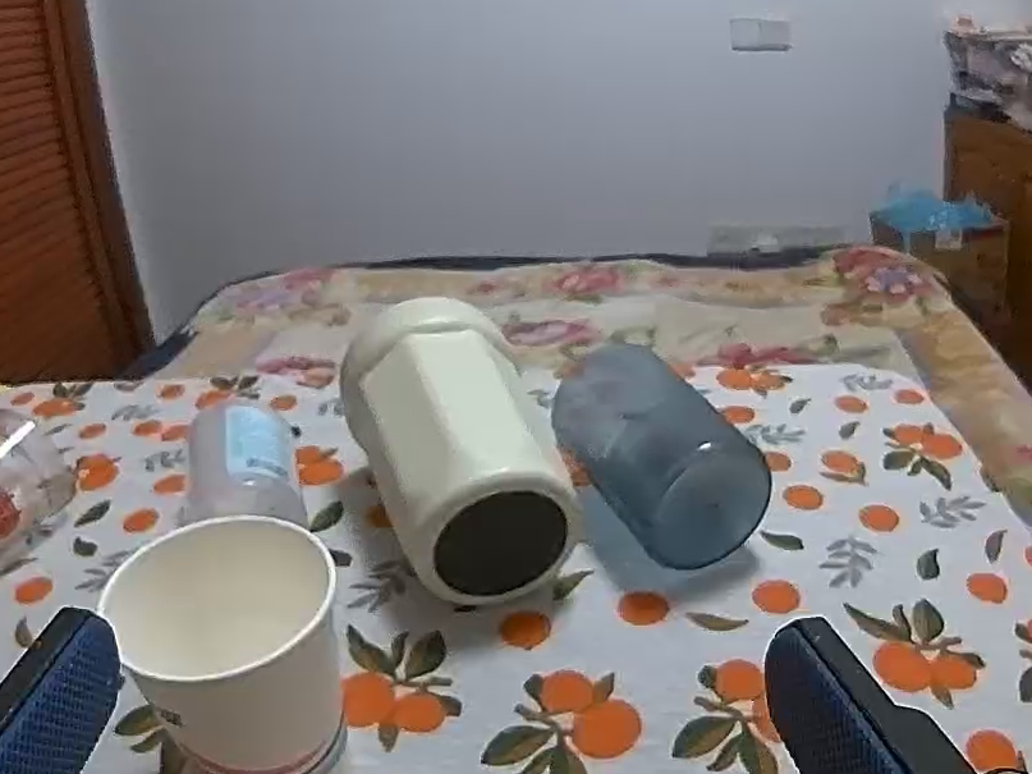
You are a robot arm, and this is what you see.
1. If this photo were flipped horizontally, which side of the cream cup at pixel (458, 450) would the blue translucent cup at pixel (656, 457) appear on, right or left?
left
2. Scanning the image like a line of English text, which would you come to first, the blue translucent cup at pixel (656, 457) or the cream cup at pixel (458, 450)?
the cream cup
